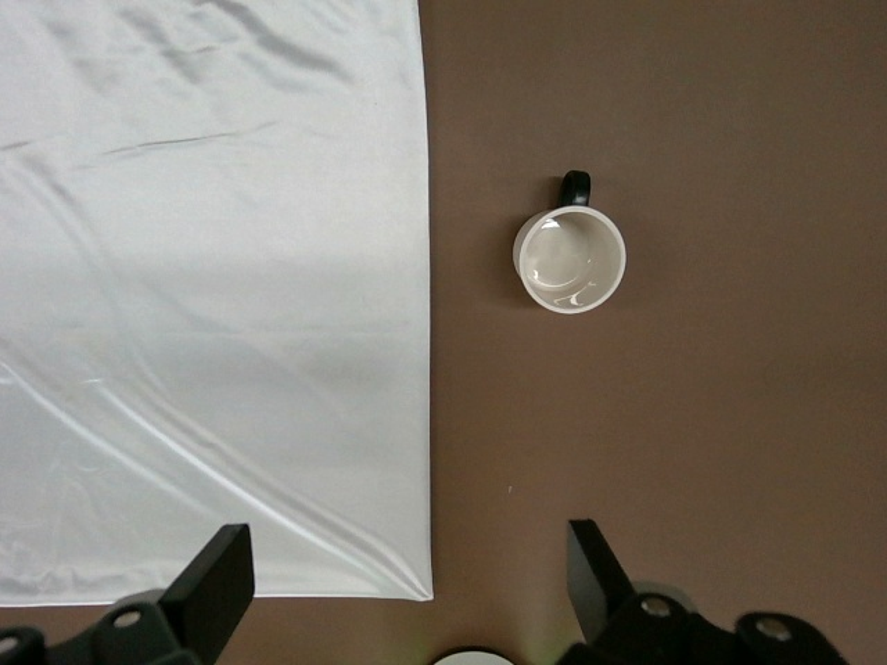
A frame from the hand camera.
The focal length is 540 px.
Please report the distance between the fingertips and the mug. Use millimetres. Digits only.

436

